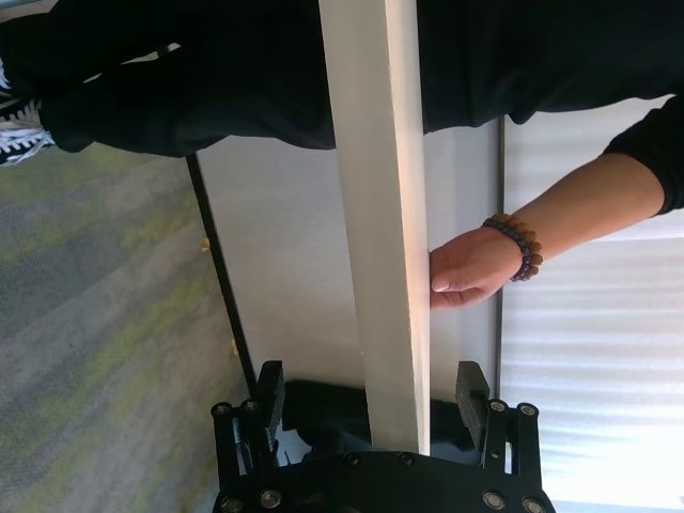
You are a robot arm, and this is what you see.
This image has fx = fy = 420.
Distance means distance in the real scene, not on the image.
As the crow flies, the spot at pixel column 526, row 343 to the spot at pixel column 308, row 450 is 0.85 m.
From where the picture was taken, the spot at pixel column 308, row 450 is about 1.51 m away.
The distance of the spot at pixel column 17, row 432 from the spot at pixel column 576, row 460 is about 1.75 m.
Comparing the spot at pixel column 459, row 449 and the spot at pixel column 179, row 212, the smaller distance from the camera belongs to the spot at pixel column 179, row 212.
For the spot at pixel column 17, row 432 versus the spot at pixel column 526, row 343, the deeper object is the spot at pixel column 526, row 343.
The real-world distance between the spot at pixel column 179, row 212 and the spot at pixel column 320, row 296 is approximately 0.51 m.
